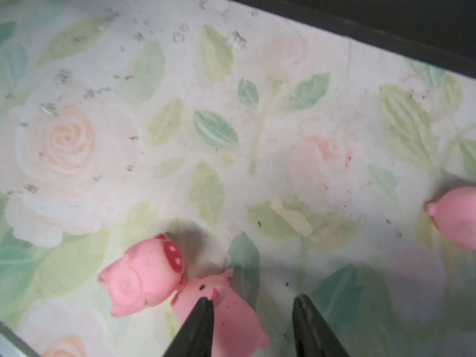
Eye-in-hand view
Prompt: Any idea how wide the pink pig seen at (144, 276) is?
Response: 4.1 centimetres

